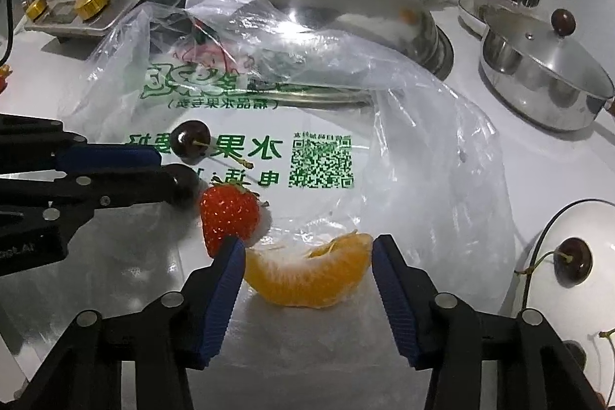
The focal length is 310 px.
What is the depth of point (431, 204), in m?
0.136
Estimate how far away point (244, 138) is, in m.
0.216
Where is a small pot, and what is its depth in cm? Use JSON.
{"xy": [539, 70], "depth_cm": 19.8}
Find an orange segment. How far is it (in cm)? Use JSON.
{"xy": [318, 278], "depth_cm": 12.1}
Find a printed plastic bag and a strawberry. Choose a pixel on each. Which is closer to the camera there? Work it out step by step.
Printed plastic bag: at (305, 392), depth ~ 10.7 cm
Strawberry: at (228, 207), depth ~ 14.5 cm
Depths: 10.7 < 14.5
Closer to the camera: printed plastic bag
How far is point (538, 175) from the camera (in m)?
0.197
